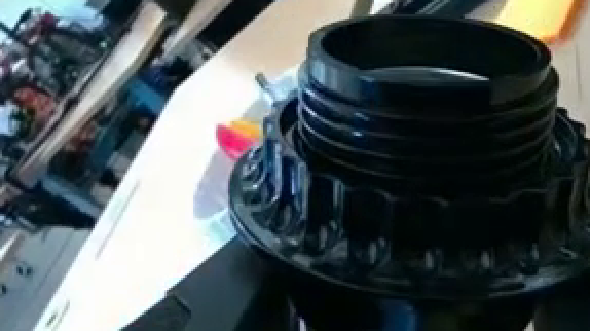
Q1. What's the distance to the spot at 134,48 from the camera position? Round it. Write numbers in words.
A1. Two hundred ninety-eight centimetres

Q2. Report the depth value at the spot at 31,77. Round it. Write numbers in words.
A2. Three hundred ninety-seven centimetres

Q3. Say the depth of the spot at 181,171. Round it. Write numbers in words.
A3. One hundred nine centimetres

Q4. Camera-to-spot at 208,227 range? Round it. Write numbers in words.
A4. Thirty-eight centimetres

Q5. Where along the depth axis is the spot at 348,165, counting from the camera? Round it. Write numbers in words.
A5. Eight centimetres

Q6. The spot at 225,186 — depth? Round it. Write numbers in words.
A6. Forty-two centimetres

